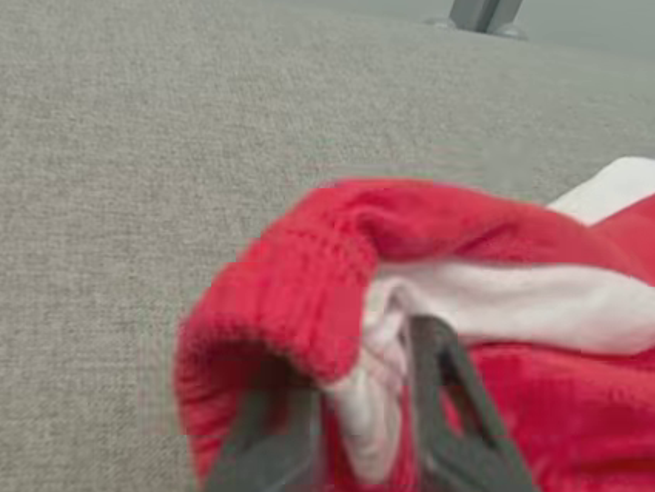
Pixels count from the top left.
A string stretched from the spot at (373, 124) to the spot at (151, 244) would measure 3.8 inches.
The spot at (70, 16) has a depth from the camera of 10.5 inches.
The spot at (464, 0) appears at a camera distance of 25.4 inches.
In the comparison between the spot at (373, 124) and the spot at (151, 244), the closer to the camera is the spot at (151, 244).
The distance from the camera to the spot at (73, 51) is 9.8 inches.
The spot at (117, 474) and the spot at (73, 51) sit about 6.1 inches from each other.
